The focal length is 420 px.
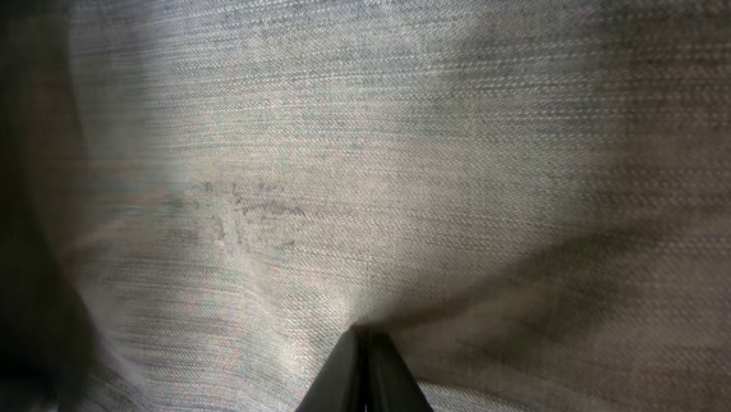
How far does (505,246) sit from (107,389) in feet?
0.567

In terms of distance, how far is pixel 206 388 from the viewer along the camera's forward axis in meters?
0.149

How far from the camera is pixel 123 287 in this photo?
0.150 m

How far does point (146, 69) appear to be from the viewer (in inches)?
4.77

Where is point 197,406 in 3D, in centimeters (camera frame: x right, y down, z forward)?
(-6.2, 7.4, 15.4)

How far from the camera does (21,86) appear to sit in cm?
14.5

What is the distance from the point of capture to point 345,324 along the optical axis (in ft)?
0.365

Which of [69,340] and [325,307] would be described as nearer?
[325,307]

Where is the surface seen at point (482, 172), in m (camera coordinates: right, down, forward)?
(0.024, -0.007, 0.086)

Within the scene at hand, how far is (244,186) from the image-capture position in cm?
11.6

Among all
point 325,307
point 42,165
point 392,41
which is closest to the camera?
point 392,41

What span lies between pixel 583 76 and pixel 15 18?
6.81 inches

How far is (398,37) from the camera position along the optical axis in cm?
8.5

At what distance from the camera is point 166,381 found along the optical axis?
6.15 inches

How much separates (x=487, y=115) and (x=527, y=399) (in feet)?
0.217

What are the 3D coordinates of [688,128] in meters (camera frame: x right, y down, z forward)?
(0.053, -0.013, 0.068)

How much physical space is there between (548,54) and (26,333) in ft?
0.749

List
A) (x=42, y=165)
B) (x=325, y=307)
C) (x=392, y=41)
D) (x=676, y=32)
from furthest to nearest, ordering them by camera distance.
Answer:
(x=42, y=165)
(x=325, y=307)
(x=392, y=41)
(x=676, y=32)

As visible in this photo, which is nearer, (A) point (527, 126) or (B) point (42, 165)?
(A) point (527, 126)

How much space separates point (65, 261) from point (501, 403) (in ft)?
0.535

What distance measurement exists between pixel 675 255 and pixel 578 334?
2.5cm

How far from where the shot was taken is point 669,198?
0.237ft

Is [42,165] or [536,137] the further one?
[42,165]
